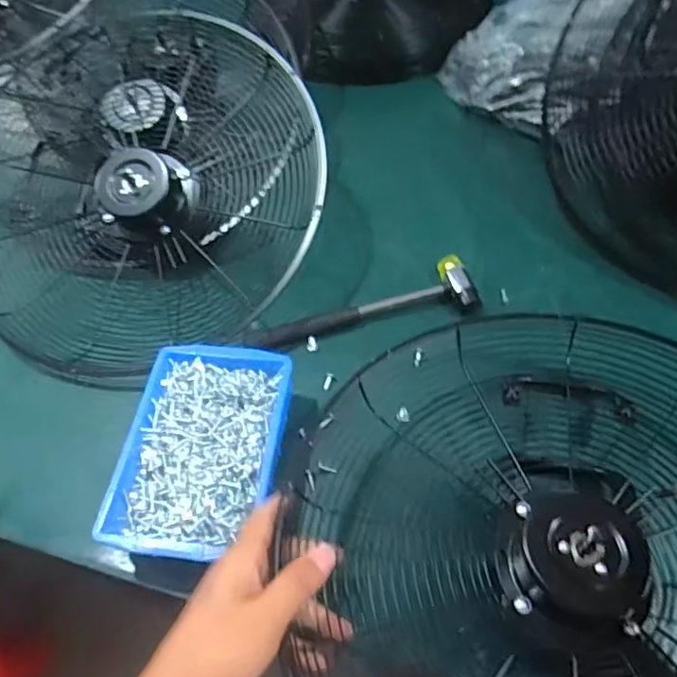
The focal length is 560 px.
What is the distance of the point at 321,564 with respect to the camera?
369 mm

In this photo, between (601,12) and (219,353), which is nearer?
(219,353)

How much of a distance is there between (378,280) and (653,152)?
1.218 ft

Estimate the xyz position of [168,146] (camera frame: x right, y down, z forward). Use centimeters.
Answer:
(-21.5, -24.4, 70.7)

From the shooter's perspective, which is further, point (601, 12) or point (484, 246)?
point (601, 12)

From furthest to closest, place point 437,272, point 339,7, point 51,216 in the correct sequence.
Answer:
point 339,7
point 51,216
point 437,272

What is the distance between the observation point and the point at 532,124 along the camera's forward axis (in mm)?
820

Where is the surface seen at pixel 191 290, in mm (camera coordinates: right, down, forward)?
(-174, -57, 660)

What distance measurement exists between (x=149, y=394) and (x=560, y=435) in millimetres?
394

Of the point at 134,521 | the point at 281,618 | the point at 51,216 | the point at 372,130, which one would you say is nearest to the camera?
the point at 281,618

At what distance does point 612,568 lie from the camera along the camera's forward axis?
1.259 ft

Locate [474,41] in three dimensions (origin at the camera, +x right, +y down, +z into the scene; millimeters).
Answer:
(218, -478, 898)

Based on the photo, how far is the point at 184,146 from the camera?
712mm

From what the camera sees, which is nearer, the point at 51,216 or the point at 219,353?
the point at 219,353

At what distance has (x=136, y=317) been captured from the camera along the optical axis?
0.651 metres

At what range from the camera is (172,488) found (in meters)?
0.491

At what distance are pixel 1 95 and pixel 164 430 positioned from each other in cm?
61.4

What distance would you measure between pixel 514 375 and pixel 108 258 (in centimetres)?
49.0

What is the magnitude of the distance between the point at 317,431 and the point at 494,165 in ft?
1.597

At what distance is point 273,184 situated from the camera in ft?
2.267

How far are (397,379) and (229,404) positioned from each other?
17.2 cm

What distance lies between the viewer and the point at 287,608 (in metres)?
0.350

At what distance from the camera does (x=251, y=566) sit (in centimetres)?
36.5
